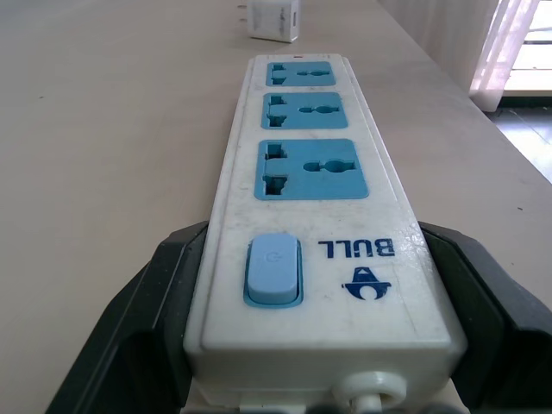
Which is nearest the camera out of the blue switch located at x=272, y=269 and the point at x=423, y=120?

Should be the blue switch located at x=272, y=269.

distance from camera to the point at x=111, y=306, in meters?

Estimated at 0.063 m.

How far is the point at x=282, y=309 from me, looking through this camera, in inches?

I'd say 2.7 in.

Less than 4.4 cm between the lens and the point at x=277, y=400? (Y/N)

N

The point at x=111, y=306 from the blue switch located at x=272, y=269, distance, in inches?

Roughly 1.3 in in a straight line.

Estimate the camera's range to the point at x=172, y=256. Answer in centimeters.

The depth is 7.5 cm.

